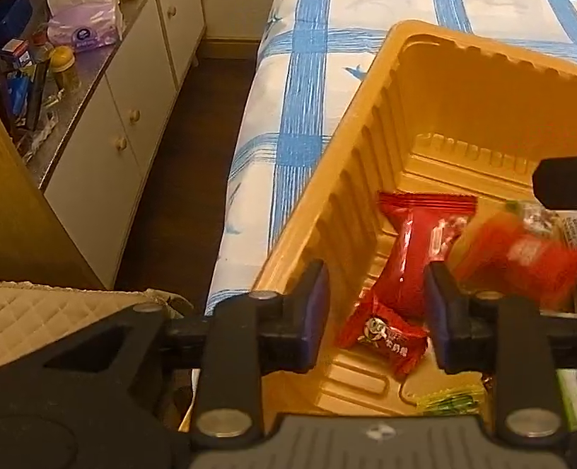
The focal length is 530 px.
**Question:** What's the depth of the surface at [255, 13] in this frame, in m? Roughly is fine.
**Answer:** about 1.39 m

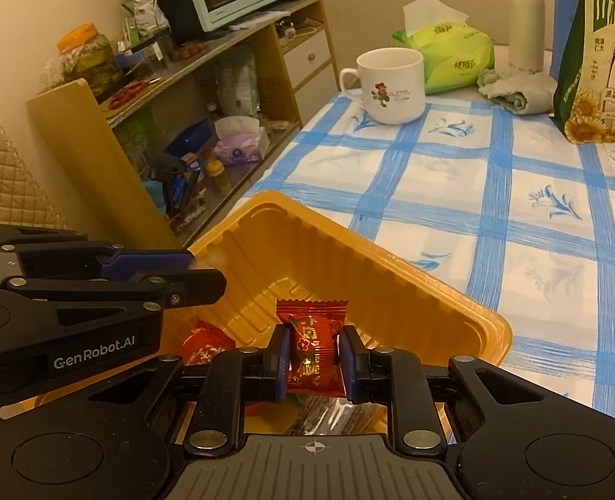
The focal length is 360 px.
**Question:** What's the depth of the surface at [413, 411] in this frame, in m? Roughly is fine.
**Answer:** about 0.07 m

